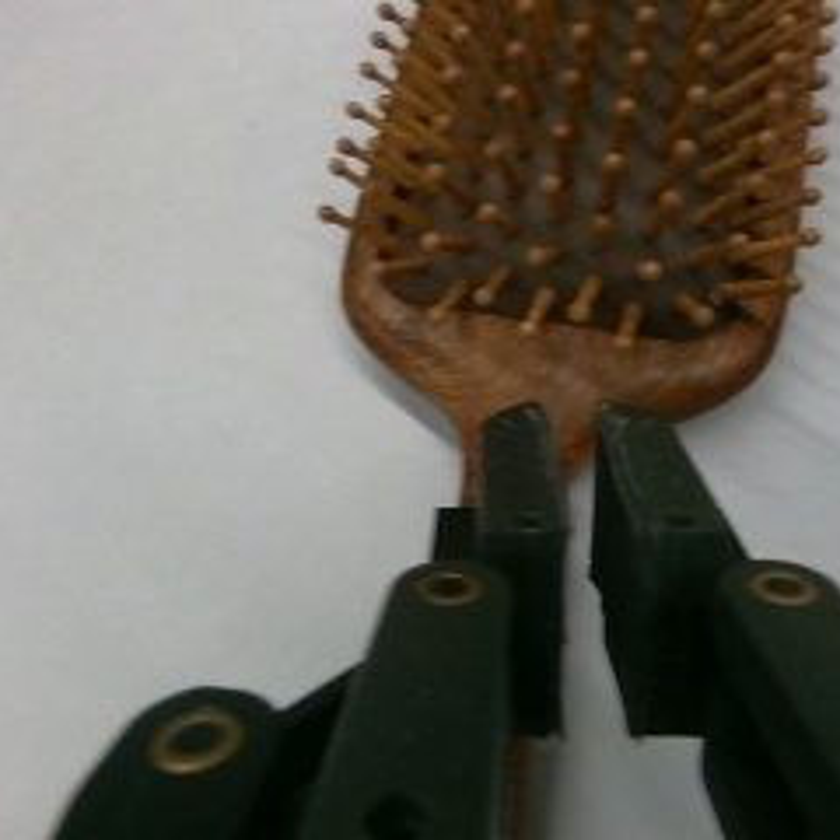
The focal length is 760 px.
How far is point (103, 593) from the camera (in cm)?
14.4
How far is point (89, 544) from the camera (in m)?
0.148
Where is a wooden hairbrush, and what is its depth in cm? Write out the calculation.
Location: (579, 236)
Edge pixels: (348, 250), (796, 250)
Apparent span = 796 - 348 = 448 px
Actual span ≈ 7.8 cm
Distance = focal length × actual span / apparent span = 760 × 7.8 / 448 = 13.2 cm
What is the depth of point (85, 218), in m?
0.172
